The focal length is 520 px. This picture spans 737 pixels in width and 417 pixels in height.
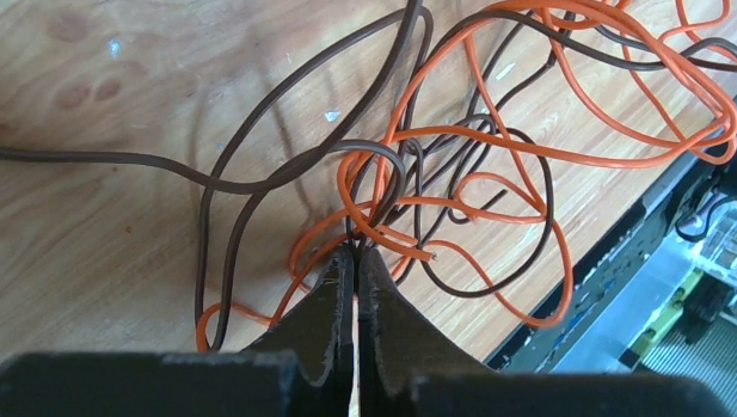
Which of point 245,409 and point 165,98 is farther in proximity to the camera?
point 165,98

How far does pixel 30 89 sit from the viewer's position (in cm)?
7.4

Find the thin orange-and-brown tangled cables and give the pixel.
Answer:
[514, 122]

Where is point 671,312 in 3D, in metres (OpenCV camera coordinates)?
(2.321, 0.794, 3.974)

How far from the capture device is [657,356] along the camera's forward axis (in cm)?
418.0

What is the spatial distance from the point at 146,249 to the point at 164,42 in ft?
0.138

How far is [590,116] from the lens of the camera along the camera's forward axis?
0.234 meters

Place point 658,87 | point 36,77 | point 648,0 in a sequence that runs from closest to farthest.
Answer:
point 36,77 → point 648,0 → point 658,87

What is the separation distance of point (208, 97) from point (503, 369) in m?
0.319

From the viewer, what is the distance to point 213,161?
104mm

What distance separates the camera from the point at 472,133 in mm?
139

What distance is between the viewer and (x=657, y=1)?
21.8 centimetres

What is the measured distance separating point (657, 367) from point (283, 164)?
4.814m

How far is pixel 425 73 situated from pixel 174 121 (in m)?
0.063

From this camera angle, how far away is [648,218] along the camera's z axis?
0.441 m

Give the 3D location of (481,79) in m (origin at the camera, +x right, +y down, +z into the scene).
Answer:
(0.033, -0.037, 0.148)

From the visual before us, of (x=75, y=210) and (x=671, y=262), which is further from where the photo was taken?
(x=671, y=262)

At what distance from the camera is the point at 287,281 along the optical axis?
0.141 meters
